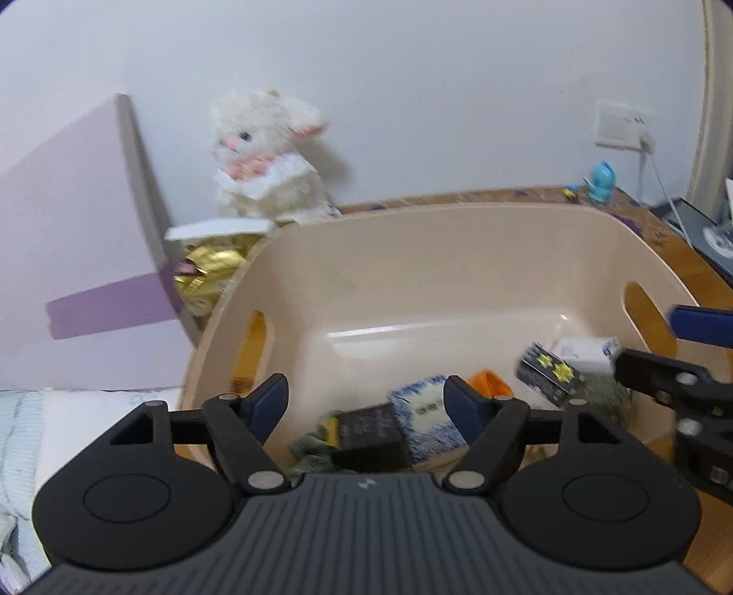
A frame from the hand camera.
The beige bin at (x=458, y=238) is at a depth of 273 millimeters.
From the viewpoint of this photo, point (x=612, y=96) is 433 millimeters away.
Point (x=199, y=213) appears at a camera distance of 530 millimeters.
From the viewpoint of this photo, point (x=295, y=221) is 413 millimeters away.
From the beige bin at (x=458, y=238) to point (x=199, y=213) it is 458 millimeters.
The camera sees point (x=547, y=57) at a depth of 399 millimeters.
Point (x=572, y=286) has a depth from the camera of 285 millimeters.
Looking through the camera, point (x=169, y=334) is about 537 millimeters away.
